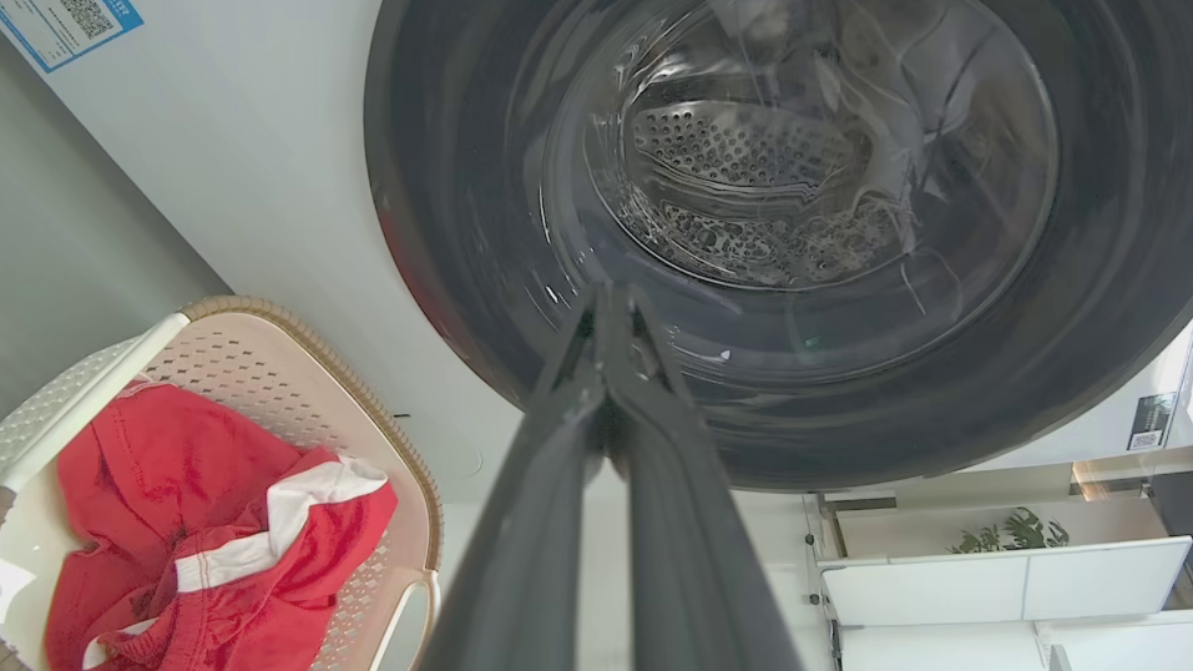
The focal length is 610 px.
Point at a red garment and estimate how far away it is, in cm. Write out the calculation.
Position in the image: (182, 558)
Edges: (69, 519), (326, 623)
Size in pixels = sqrt((326 - 69)^2 + (623 - 519)^2) = 277 px
Physical size: about 18.8 cm
Depth = focal length * physical size / size in pixels = 610 * 18.8 / 277 = 41.4 cm
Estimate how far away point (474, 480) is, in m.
0.65
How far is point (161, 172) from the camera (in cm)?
45.4
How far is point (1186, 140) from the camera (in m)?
0.30
